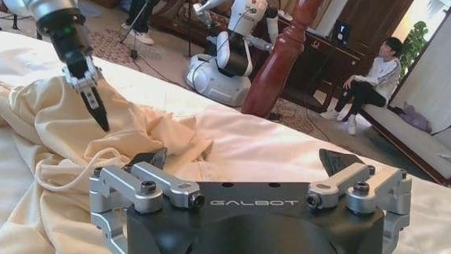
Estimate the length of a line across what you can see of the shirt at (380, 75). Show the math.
Actual size ≈ 40.4 cm
Opposite edges: (373, 86), (392, 58)
Size in the image = √((392 - 373)² + (86 - 58)²) = 34 px
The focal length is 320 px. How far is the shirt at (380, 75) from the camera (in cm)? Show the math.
Distance = focal length · actual size / size in the image = 320 · 40.4 / 34 = 380.2 cm
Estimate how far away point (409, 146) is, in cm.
300.5
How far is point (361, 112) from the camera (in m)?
3.756
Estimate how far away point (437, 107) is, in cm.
368.7
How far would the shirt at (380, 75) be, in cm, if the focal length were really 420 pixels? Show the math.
Distance = focal length · actual size / size in the image = 420 · 40.4 / 34 = 499.1 cm
